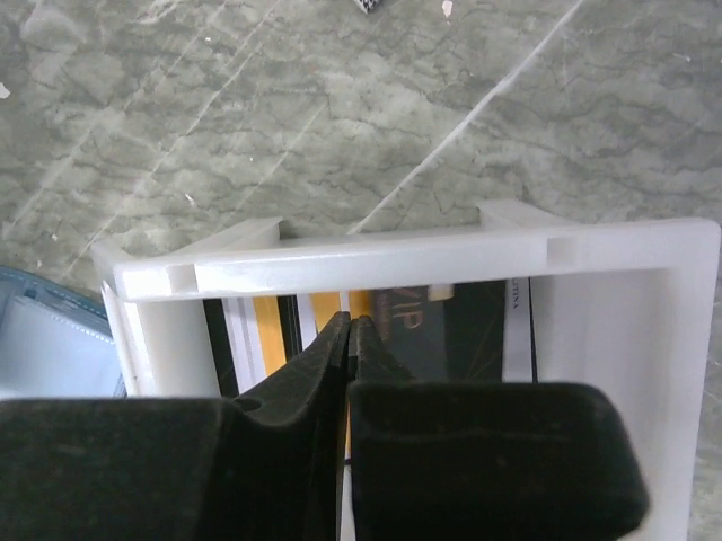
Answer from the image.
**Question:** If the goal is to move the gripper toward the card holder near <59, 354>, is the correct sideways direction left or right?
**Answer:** left

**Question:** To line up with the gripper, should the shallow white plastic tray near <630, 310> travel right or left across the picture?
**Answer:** left

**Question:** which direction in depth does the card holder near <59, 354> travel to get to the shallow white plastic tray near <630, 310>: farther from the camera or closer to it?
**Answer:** closer

